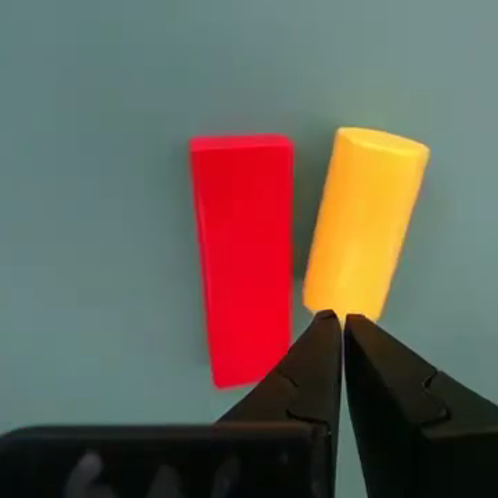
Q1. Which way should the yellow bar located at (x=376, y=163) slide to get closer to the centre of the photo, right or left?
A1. Left

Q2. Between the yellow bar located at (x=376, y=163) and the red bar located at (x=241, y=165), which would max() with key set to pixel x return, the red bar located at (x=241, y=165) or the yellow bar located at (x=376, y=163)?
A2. The yellow bar

